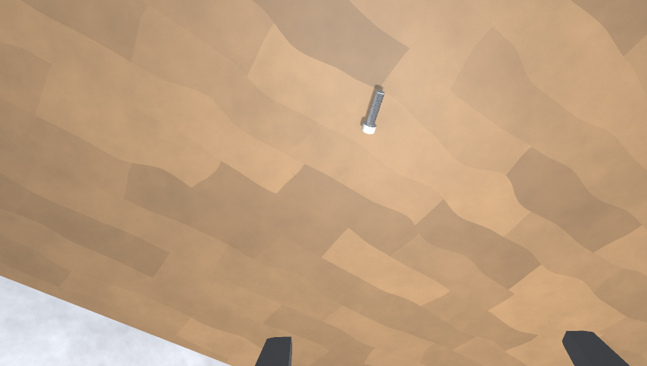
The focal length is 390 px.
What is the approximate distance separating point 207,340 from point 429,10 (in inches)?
19.36

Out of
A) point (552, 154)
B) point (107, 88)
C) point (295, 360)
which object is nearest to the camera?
point (107, 88)

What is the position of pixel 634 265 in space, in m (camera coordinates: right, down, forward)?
(0.359, 0.095, 0.454)

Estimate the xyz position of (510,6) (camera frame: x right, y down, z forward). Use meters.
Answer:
(0.147, -0.139, 0.309)

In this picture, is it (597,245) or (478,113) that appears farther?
(597,245)

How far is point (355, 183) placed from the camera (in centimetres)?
40.1

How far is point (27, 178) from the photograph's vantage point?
0.407m

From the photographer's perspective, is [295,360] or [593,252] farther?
[295,360]

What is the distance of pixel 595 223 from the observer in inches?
16.62

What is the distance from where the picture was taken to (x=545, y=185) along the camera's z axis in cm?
39.8

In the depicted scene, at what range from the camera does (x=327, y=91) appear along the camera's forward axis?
349 millimetres

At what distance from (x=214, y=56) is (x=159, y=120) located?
8.5 cm

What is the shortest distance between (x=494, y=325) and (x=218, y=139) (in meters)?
0.420

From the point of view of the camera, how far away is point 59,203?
0.423 m

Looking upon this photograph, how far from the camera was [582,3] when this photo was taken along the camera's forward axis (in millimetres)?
307

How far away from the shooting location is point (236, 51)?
0.332m

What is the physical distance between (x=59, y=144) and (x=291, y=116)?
0.231 metres
